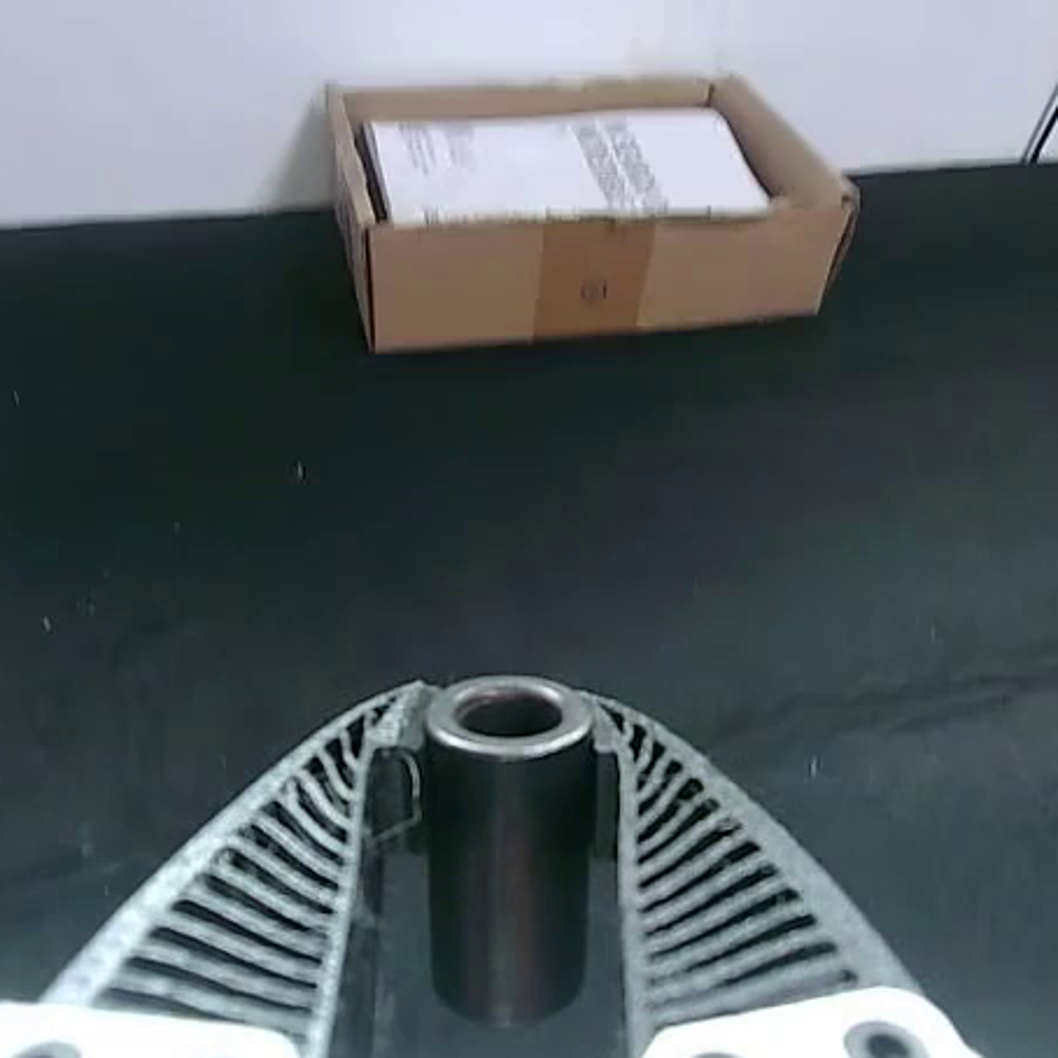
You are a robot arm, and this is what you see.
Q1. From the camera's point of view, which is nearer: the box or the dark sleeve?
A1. the dark sleeve

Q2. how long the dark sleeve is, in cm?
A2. 4.1 cm

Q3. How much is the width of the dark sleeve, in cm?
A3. 1.9 cm

